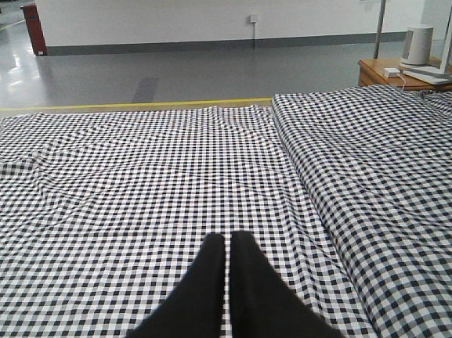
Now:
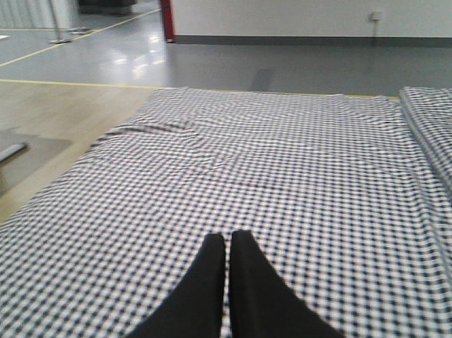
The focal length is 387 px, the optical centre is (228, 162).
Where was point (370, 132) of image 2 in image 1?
[244, 147]
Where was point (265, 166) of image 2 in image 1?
[129, 205]
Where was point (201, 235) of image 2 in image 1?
[36, 321]
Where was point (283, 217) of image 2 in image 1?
[144, 272]
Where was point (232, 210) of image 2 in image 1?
[79, 275]
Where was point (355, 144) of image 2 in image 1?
[229, 163]
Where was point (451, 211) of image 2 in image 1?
[322, 231]
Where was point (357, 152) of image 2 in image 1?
[231, 172]
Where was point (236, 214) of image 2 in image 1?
[87, 279]
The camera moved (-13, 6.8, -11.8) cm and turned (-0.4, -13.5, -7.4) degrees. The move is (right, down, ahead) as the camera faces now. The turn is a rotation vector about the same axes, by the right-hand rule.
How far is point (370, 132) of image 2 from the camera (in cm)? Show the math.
Match in image 1: (244, 147)
Lens distortion: small
Corrected for the turn = (244, 147) rotated by (0.4, 13.5, 7.4) degrees = (340, 152)
Disparity in x = 340 - 370 = -30 px
Pixels from centre = 340 - 228 = 112 px
Depth = (focal length × move right - pixels from centre × move ahead) / disparity = (387 × (-13) - 112 × (-11.8)) / (-30) = (-5031 - (-1321.6)) / (-30) = -3709.4 / (-30) = 123.6 cm
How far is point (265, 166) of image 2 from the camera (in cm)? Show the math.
Match in image 1: (129, 205)
Lens distortion: small
Corrected for the turn = (129, 205) rotated by (0.4, 13.5, 7.4) degrees = (218, 194)
Disparity in x = 218 - 265 = -47 px
Pixels from centre = 218 - 228 = -10 px
Depth = (focal length × move right - pixels from centre × move ahead) / disparity = (387 × (-13) - (-10) × (-11.8)) / (-47) = (-5031 - 118) / (-47) = -5149 / (-47) = 109.6 cm
